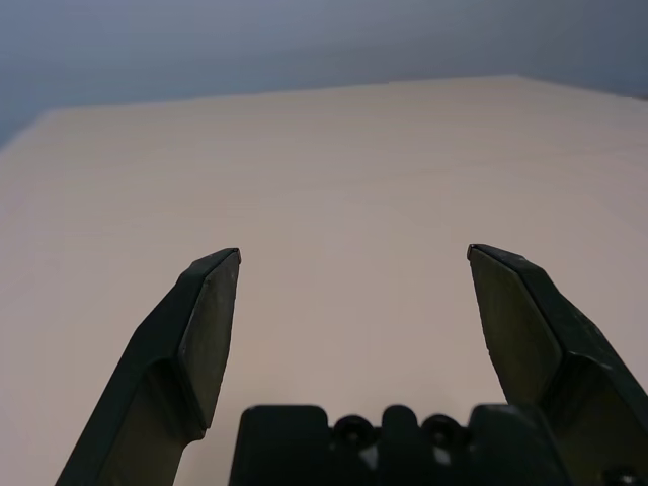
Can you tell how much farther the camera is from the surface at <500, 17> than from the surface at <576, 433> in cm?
66.5
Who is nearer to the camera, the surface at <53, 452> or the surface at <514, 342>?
surface at <514, 342>
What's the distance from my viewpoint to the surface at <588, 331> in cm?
7.7
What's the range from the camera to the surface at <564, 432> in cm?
7.9
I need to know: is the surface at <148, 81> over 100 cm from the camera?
no
